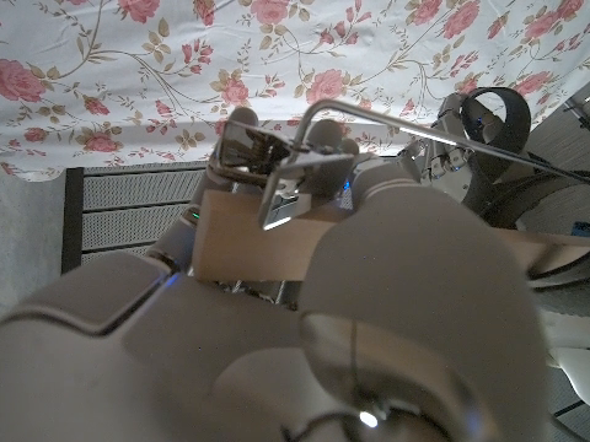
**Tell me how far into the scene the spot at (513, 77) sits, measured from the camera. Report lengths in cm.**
~78.4 centimetres

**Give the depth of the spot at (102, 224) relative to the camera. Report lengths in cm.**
~125.7 centimetres

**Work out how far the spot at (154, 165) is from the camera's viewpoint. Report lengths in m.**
~1.479 metres

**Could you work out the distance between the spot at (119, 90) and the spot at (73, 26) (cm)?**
~11.3 centimetres

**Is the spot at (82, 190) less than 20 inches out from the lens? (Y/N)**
N

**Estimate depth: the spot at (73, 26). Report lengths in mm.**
~407 millimetres

